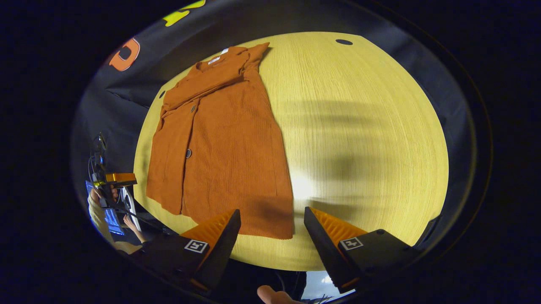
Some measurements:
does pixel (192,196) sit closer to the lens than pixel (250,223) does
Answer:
No.
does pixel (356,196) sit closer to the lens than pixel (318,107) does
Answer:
Yes.
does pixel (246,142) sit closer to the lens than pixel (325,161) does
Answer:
No.
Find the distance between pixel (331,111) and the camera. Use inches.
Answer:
Approximately 7.7 in.
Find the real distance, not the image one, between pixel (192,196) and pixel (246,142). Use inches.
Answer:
Approximately 6.7 in.
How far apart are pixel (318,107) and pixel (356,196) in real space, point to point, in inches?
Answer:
Approximately 6.6 in.
